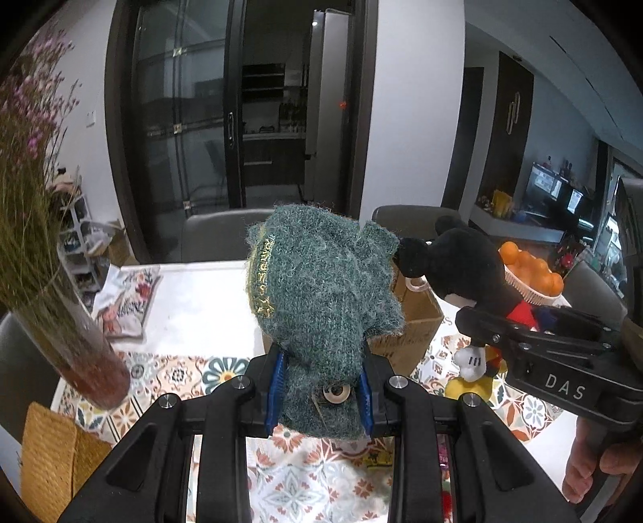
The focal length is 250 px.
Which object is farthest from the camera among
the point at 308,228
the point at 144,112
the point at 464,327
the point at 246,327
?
the point at 144,112

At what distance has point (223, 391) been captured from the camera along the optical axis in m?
0.072

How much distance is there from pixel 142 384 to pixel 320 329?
42.0 centimetres

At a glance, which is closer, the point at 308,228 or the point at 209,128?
the point at 308,228

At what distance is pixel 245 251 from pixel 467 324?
587mm

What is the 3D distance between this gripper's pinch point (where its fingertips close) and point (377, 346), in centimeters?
18.9

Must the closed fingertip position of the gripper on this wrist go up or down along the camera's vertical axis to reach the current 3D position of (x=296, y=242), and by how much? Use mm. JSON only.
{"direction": "up", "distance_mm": 48}

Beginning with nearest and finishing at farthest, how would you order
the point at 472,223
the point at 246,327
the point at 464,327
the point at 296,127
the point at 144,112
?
the point at 464,327
the point at 246,327
the point at 144,112
the point at 472,223
the point at 296,127

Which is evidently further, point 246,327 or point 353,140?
point 353,140

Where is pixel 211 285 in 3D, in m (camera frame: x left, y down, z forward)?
(0.252, 0.028, 0.543)

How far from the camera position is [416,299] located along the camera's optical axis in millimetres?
361

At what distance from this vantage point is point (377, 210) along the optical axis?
0.688m

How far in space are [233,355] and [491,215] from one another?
2.707 m

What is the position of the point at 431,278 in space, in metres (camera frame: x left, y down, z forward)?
(-0.076, 0.003, 0.154)

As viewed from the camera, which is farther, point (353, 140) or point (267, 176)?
point (267, 176)

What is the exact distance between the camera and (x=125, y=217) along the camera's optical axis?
1.228 metres

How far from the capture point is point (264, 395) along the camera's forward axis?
75mm

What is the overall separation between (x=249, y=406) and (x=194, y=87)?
1544 mm

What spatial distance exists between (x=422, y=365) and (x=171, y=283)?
58.9 centimetres

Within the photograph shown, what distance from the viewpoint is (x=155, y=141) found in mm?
1090

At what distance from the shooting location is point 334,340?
9.0 centimetres

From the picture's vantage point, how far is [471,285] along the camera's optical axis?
0.137m

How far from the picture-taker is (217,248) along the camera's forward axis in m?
0.619

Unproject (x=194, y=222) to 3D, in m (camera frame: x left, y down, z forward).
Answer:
(0.328, -0.134, 0.585)

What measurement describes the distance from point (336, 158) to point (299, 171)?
1742 mm

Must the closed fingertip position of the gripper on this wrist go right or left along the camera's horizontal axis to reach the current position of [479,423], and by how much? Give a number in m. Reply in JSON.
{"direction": "right", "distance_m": 0.048}

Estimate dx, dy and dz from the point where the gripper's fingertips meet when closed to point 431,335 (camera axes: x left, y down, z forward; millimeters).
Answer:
(-152, 48, 170)
